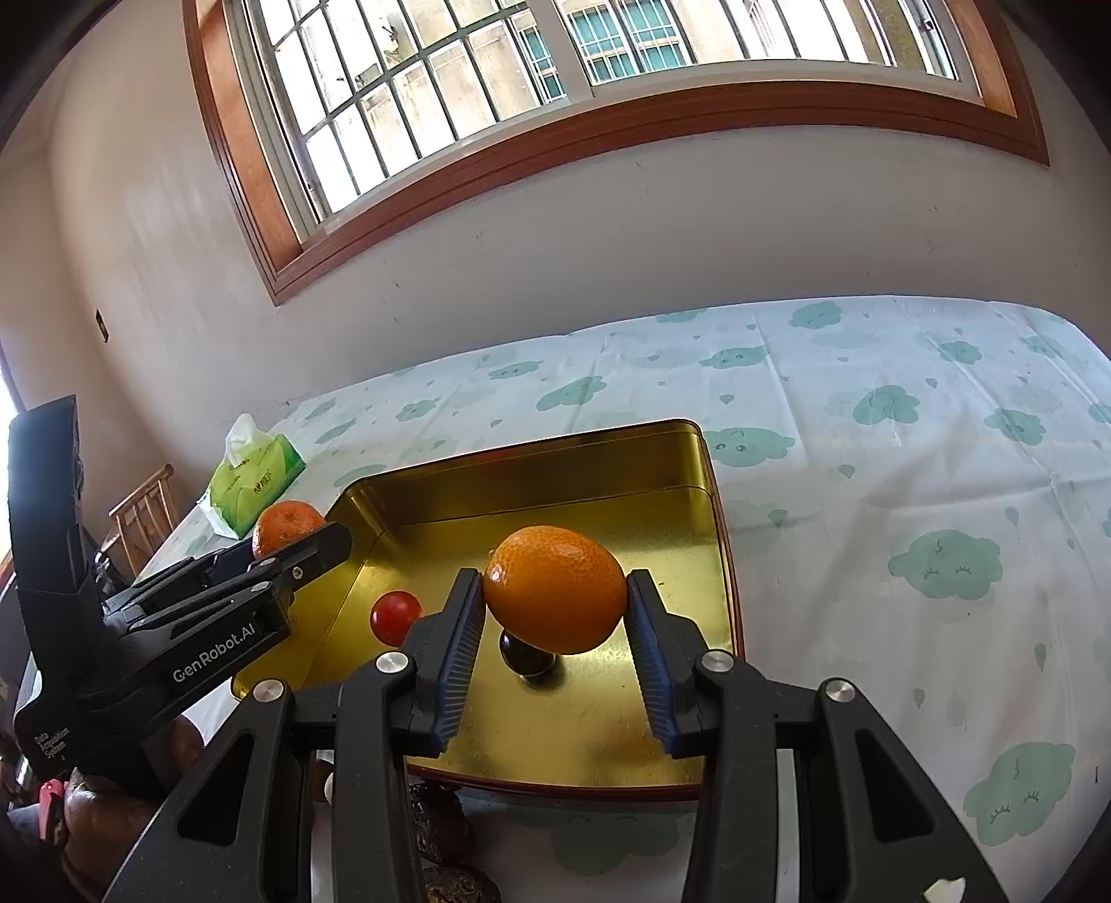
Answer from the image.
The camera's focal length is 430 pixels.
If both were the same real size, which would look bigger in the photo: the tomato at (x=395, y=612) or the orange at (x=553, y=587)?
the orange
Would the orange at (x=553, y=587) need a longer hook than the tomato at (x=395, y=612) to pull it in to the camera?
no
